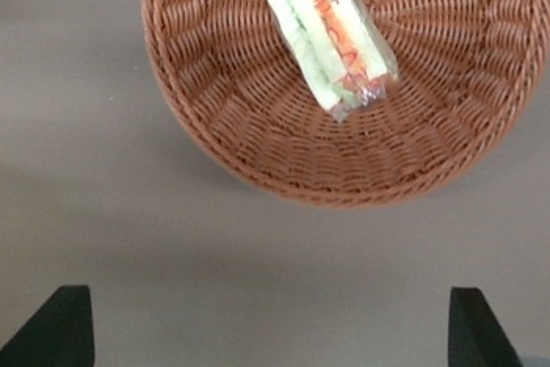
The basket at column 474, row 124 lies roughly 0.329 metres from the fingertips.
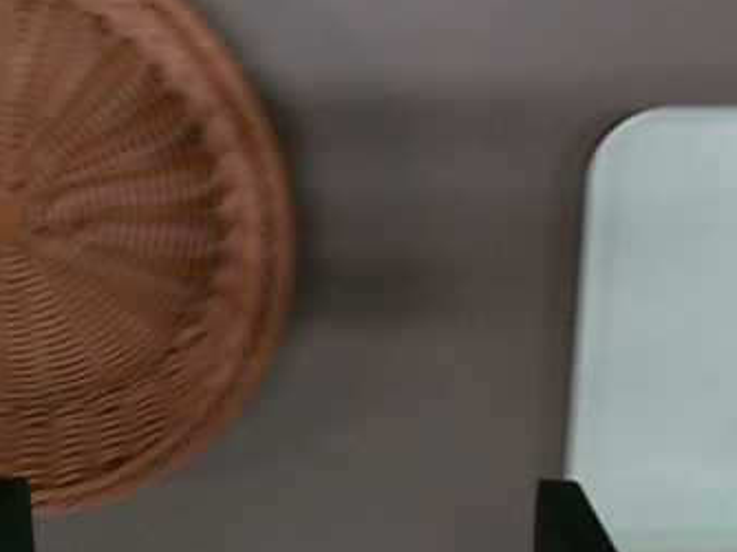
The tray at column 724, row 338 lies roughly 0.362 metres from the fingertips.
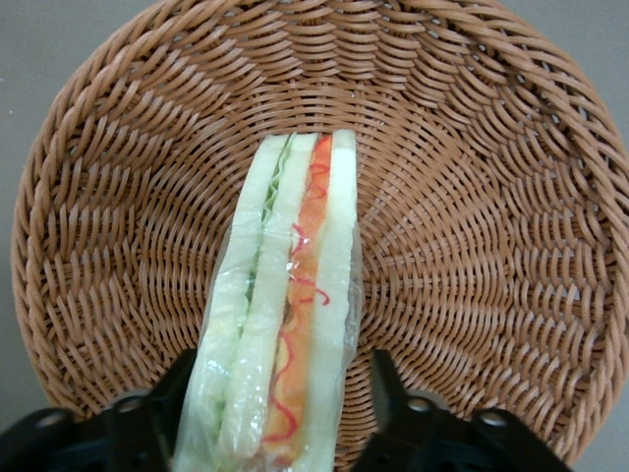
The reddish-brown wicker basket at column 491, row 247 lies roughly 0.125 metres from the fingertips.
